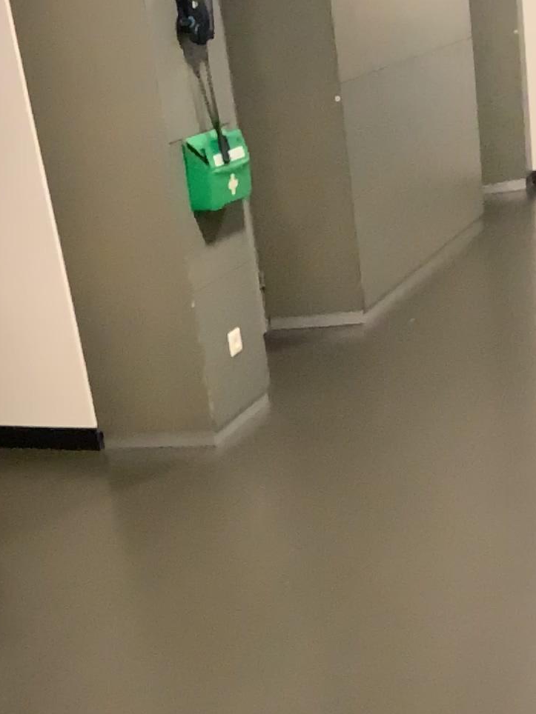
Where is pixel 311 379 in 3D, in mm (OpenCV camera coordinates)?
(180, 97, 4988)

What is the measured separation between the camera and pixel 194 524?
146 inches

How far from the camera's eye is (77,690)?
110 inches

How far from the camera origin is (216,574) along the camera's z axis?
3.32 meters

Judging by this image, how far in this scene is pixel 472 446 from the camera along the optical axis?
4005 mm

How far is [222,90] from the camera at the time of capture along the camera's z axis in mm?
4487

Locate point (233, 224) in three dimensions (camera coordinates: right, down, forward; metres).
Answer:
(-0.13, -0.49, 4.51)

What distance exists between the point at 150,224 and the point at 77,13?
2.37 feet

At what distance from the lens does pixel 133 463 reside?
432 centimetres

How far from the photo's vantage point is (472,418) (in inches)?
168

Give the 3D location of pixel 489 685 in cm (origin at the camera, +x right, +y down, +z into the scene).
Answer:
(49, 72, 259)

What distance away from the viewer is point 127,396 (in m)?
4.41

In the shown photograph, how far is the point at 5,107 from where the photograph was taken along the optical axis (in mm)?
4192
